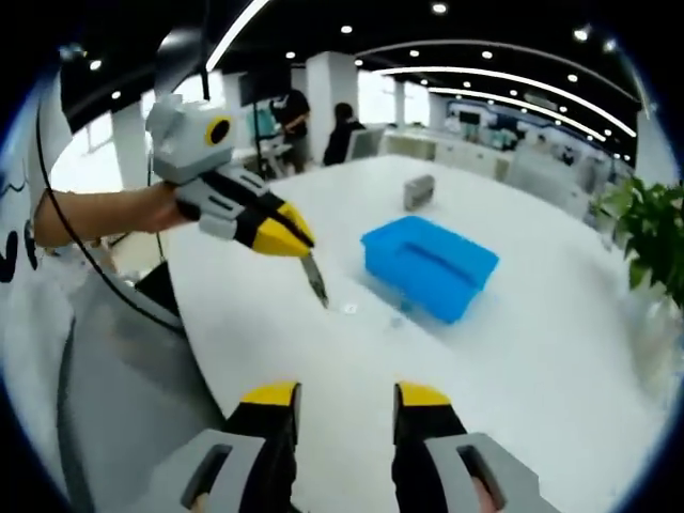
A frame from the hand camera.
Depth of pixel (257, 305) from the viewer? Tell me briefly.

About 28.8cm.

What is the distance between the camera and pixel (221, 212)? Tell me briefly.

Looks like 15.9cm.

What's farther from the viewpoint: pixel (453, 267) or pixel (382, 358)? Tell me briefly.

The farther one is pixel (453, 267).

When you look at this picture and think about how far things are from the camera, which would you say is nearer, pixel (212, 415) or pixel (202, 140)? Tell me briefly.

Pixel (202, 140) is closer to the camera.

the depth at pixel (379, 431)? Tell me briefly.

Its depth is about 15.9cm.

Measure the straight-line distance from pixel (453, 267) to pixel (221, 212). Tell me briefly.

About 31.4cm.

